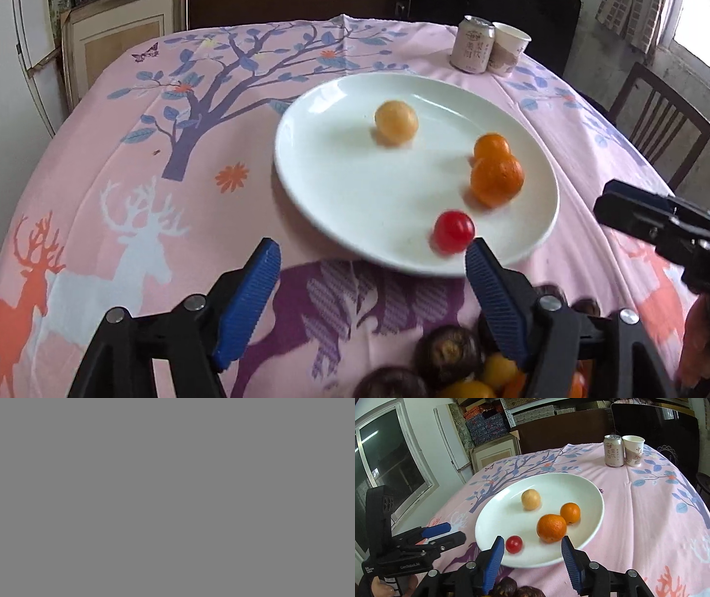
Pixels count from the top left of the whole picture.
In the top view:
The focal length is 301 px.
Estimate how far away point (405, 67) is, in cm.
44.2
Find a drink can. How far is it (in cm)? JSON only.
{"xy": [472, 45], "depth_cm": 44.1}
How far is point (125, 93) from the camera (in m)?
0.31
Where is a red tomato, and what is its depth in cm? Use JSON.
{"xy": [454, 230], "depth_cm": 19.5}
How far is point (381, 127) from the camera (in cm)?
28.3
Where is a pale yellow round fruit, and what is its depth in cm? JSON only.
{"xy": [396, 122], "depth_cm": 27.5}
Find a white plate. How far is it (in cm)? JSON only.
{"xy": [328, 187], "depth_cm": 23.7}
